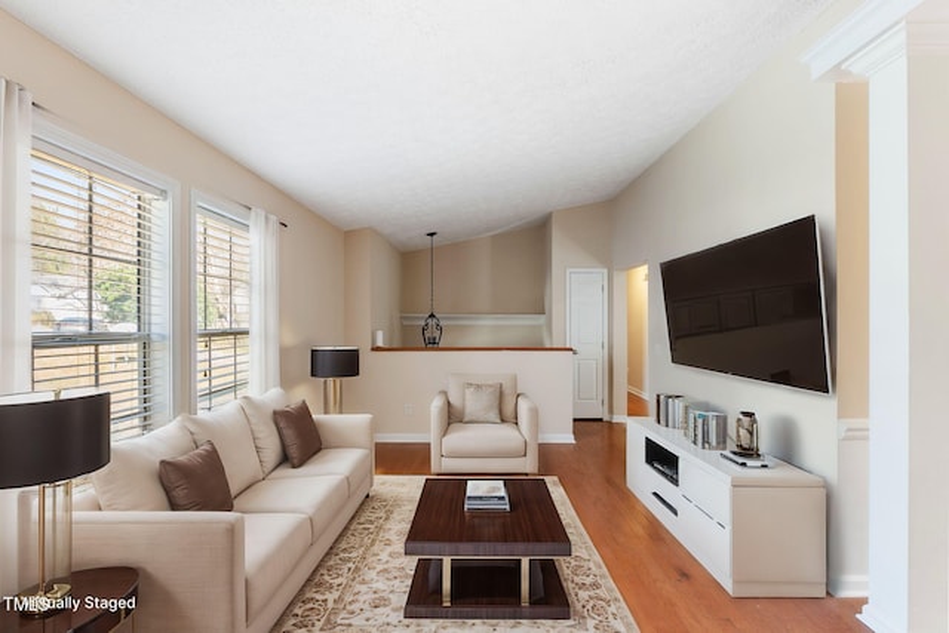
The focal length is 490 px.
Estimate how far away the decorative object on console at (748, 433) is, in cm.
297.5
